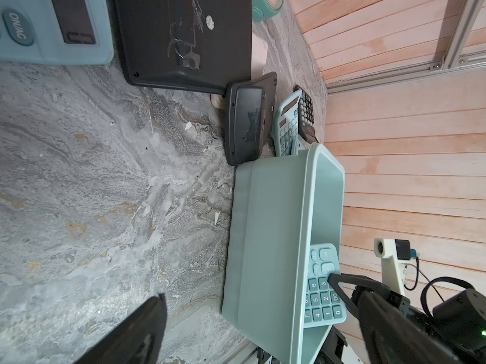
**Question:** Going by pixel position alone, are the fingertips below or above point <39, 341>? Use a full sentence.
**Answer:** The fingertips appear above point <39, 341> in the 2D image.

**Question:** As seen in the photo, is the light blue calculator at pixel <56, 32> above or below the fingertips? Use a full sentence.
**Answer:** The light blue calculator at pixel <56, 32> appears above the fingertips in the photo.

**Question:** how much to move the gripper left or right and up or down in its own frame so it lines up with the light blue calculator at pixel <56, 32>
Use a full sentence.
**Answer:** The alignment correction needed for the light blue calculator at pixel <56, 32> in gripper coordinates is 14cm to the left and 11cm up.

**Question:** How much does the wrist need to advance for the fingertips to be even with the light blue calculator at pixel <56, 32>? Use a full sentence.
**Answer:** Projected onto the approach axis, the distance from the fingertips to the light blue calculator at pixel <56, 32> comes to 10cm.

